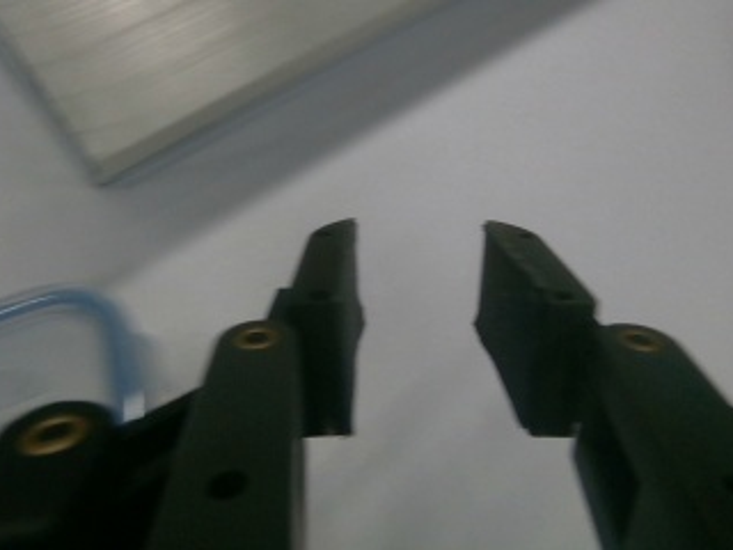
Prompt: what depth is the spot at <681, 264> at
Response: approximately 17.9 centimetres

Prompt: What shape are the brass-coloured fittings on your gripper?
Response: Round

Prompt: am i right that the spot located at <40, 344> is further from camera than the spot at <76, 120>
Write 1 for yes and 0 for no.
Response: 0

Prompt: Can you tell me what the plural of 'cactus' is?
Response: Cacti or cactuses

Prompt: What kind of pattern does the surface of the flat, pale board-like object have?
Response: Streaked

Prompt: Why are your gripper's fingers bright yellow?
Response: They aren't yellow; they're black.

